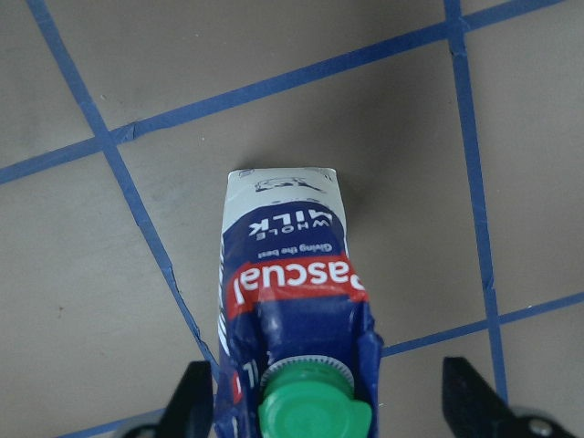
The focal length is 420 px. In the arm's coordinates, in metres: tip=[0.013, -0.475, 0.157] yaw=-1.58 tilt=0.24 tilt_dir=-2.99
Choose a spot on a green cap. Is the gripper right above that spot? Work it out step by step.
Green cap: pixel (307, 403)
Where the gripper would land: (325, 371)
Error right in the image ≈ -0.009 m
Error up in the image ≈ 0.013 m (as if seen from straight overhead; perspective puts the point's pixel below the landing spot)
Image right, in the arm's axes = (cos(yaw), sin(yaw)) = (cos(-1.58), sin(-1.58)) = (-0.009, -1.000)
Image up, in the arm's axes = (-sin(yaw), cos(yaw)) = (1.000, -0.009)
Move = error right * image right + error up * image up = -0.009 * (-0.009, -1.000) + 0.013 * (1.000, -0.009) = (0.013, 0.009) m
Goal = tip + move = (0.013, -0.475) + (0.013, 0.009) = (0.026, -0.466) m
Distance to move = sqrt(0.013^2 + 0.009^2) = 0.016 m
Lined up (within 0.02 m)? 0.016 < 0.02, so yes
